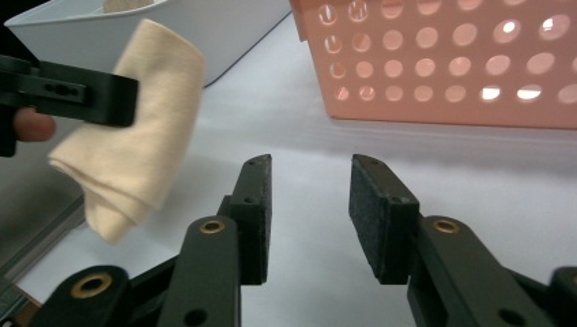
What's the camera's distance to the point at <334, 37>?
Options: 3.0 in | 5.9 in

5.9 in

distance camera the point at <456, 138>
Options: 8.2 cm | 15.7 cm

15.7 cm

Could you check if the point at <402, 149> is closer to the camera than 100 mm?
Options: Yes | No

No

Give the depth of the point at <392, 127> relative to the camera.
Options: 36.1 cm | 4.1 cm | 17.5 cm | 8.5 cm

17.5 cm

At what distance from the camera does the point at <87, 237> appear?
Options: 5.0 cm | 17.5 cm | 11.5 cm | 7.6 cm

17.5 cm

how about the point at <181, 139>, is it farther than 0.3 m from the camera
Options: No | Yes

No

